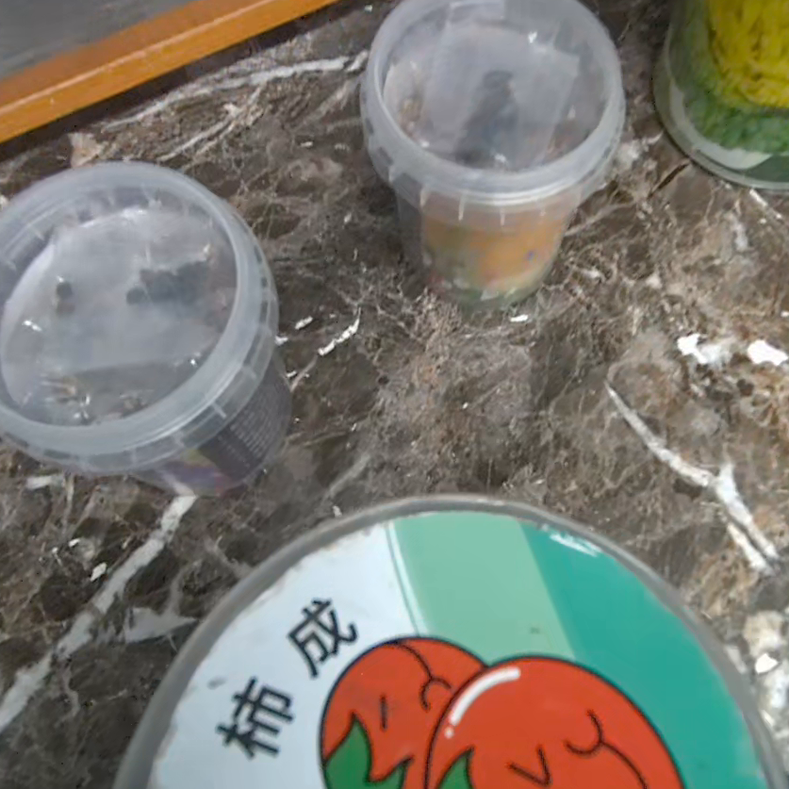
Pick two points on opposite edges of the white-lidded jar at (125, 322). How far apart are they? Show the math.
Actual size: about 6.8 cm
Endpoints: (96, 474), (156, 166)
Size in pixels = sqrt((156 - 96)^2 + (474 - 166)^2) = 314 px
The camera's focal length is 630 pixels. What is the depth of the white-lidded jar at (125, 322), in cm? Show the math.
Distance = focal length * actual size / size in pixels = 630 * 6.8 / 314 = 13.6 cm
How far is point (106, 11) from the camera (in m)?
0.248
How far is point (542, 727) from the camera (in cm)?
7.4
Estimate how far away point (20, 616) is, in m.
0.181
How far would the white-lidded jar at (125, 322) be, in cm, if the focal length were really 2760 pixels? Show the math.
Distance = focal length * actual size / size in pixels = 2760 * 6.8 / 314 = 59.8 cm
